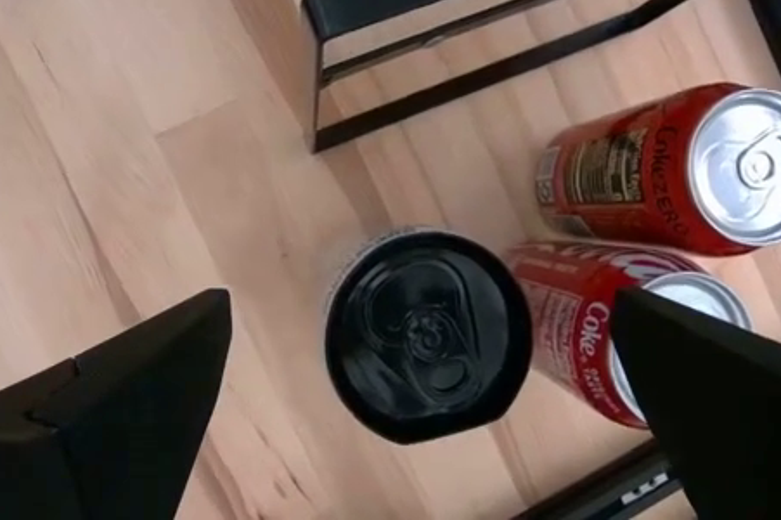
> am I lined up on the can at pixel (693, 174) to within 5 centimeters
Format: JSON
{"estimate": false}
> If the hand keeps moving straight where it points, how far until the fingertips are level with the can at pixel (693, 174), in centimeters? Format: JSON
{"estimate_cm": 9.0}
